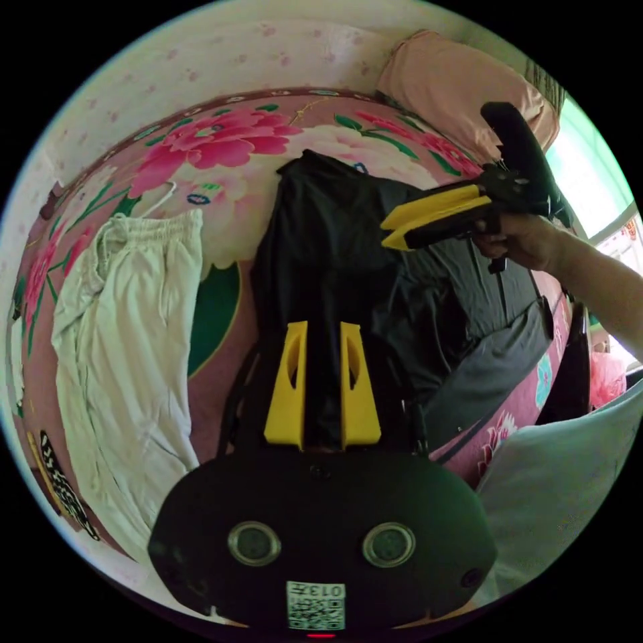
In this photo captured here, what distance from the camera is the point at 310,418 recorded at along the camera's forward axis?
0.17 m

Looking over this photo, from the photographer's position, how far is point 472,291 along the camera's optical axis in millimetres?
256

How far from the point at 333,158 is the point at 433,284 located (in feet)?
0.98

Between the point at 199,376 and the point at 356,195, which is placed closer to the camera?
the point at 199,376

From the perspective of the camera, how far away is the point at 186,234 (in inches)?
7.80

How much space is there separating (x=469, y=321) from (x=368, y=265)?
0.590ft

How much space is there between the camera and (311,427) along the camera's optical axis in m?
0.17

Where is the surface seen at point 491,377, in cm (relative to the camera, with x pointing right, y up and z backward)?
(26.2, -8.1, -22.1)

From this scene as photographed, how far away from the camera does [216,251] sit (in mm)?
214

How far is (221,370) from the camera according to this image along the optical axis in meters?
0.18

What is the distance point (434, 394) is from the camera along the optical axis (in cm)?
19.9

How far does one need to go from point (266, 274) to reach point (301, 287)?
4.2cm

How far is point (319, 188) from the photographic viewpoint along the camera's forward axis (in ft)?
0.85

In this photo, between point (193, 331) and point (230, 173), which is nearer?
point (193, 331)

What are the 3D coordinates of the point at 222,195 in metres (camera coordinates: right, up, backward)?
(-0.171, 0.218, -0.243)

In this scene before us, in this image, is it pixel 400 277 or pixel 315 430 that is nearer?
pixel 315 430

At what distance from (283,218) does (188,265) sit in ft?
0.47

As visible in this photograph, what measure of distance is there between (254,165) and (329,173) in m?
0.15

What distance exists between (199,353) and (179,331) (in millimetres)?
35

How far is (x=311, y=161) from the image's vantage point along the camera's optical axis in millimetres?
271

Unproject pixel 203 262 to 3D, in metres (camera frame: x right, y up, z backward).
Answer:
(-0.157, 0.082, -0.207)
